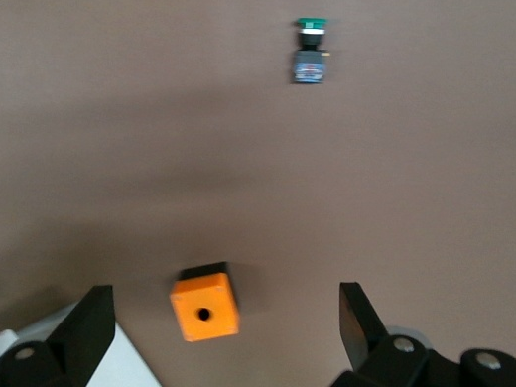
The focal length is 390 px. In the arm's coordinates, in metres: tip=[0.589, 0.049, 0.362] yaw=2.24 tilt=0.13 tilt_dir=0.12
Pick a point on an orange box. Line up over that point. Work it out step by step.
Orange box: pixel (202, 306)
Going straight down, the gripper lands at: (260, 132)
Gap right in the image ≈ -0.076 m
Gap up in the image ≈ -0.228 m
Image right, in the arm's axes = (cos(yaw), sin(yaw)) = (cos(2.24), sin(2.24)) = (-0.620, 0.784)
Image up, in the arm's axes = (-sin(yaw), cos(yaw)) = (-0.784, -0.620)
Move = gap right × image right + gap up × image up = -0.076 × (-0.620, 0.784) + (-0.228) × (-0.784, -0.620) = (0.226, 0.082) m
New position = tip + move = (0.589, 0.049) + (0.226, 0.082) = (0.815, 0.131) m
Distance to move = √(0.226² + 0.082²) = 0.240 m
Lined up already (within 0.02 m)? 0.240 ≥ 0.02, so no
